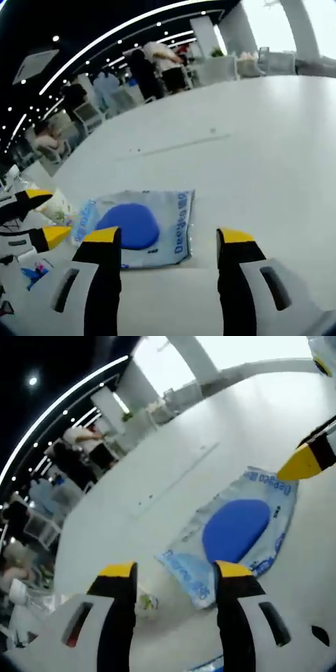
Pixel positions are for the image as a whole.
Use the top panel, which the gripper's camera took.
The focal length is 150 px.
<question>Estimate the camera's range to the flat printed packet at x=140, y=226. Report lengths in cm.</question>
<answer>18.9 cm.</answer>
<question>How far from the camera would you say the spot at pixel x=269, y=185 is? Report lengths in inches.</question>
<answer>6.8 in.</answer>
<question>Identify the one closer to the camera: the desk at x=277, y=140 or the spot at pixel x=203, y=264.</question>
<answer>The spot at pixel x=203, y=264.</answer>
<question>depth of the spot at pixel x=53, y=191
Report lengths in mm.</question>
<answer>230 mm.</answer>
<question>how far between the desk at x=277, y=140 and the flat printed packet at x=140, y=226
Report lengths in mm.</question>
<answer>287 mm.</answer>
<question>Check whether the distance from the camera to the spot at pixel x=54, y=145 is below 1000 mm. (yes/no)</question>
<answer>No.</answer>
